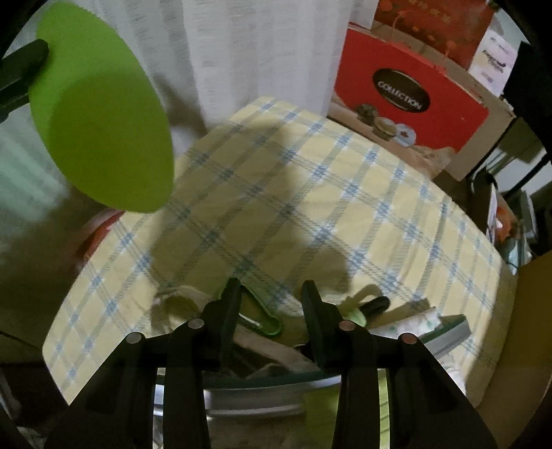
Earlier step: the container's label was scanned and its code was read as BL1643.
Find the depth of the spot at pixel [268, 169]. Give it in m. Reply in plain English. The distance from the camera to the spot at pixel [268, 169] is 0.159 meters.
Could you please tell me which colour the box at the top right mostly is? Mostly red.
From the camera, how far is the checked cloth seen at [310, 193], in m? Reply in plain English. The checked cloth seen at [310, 193] lies at roughly 0.150 meters from the camera.
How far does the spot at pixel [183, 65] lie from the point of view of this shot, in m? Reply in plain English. In this image, the depth of the spot at pixel [183, 65] is roughly 0.156 meters.
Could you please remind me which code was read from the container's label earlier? The code read from the container's label was BL1643.
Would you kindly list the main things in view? Checked cloth, red box, rounded green object, dark upright prongs, assorted small items, pale curtain-like fabric.
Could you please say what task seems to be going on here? The task isn't certain, but it may involve handling or sorting the small items gathered on the table.
